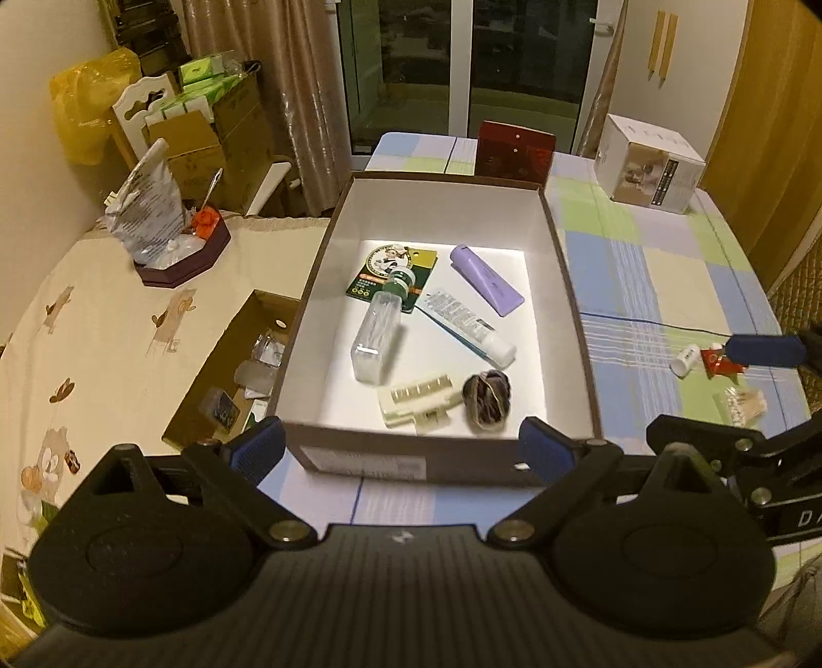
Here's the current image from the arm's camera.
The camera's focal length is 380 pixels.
**Question:** Compute the position of the white bottle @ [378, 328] relative to the camera in mm. Axis convention: x right, y up, z backward.
**Answer:** (-27, -4, -387)

